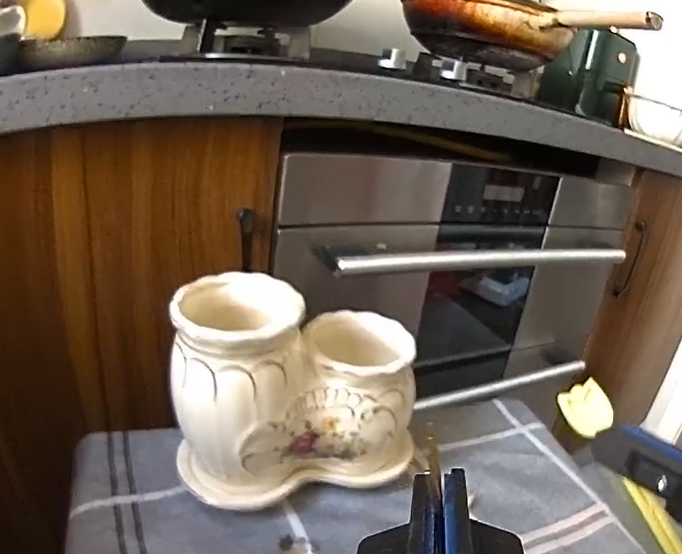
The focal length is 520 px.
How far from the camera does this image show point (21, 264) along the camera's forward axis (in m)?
0.41

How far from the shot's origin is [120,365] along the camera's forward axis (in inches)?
19.63

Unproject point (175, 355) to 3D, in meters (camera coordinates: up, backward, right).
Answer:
(-0.046, -0.315, -0.106)

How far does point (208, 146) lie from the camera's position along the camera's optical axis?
1.500 ft

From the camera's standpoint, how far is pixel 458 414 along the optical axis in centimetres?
48.4

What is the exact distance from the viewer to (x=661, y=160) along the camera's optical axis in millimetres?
707

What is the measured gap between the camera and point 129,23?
0.83 metres

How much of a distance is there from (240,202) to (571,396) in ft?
1.20

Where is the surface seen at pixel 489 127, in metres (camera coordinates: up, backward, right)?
(0.171, -0.546, 0.158)

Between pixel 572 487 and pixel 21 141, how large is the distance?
1.855 feet

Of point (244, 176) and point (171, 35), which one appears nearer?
point (244, 176)

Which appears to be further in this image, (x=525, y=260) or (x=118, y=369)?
(x=525, y=260)

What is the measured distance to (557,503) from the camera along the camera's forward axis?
0.37 metres

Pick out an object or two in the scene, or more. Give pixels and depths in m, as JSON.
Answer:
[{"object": "cream ceramic double-pot utensil holder", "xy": [291, 387], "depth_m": 0.317}]

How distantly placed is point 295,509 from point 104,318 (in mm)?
267

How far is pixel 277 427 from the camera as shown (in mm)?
315

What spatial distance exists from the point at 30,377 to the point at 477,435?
0.45 metres

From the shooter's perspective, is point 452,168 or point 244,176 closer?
point 244,176
